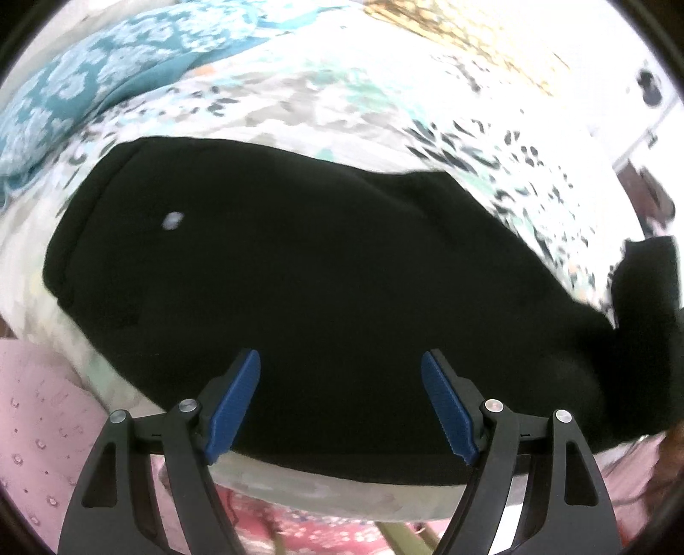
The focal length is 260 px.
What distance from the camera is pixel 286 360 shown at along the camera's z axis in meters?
0.144

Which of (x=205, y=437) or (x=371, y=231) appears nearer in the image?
(x=205, y=437)

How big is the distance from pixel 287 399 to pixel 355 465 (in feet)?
0.193

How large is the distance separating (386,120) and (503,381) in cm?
33.3

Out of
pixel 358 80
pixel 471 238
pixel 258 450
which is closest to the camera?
pixel 258 450

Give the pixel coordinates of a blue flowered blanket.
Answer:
(89,81)

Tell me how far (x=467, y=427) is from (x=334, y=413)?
91 millimetres

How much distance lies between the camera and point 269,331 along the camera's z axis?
0.485 feet

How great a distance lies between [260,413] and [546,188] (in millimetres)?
511

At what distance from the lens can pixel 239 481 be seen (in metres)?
0.123

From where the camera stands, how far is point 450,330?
0.173 meters

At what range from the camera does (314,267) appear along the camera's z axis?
0.169m

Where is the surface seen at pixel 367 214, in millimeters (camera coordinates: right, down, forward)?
(21, -50, 190)

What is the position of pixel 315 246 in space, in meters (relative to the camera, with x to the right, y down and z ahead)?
(-0.015, -0.024, 0.173)

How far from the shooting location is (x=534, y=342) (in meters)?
0.183

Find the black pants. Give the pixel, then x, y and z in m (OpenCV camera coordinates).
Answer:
(342, 273), at (0.003, -0.006, 0.171)

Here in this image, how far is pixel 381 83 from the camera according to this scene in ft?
1.147

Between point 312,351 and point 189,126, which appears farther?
point 189,126

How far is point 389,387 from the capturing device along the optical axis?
5.91 inches
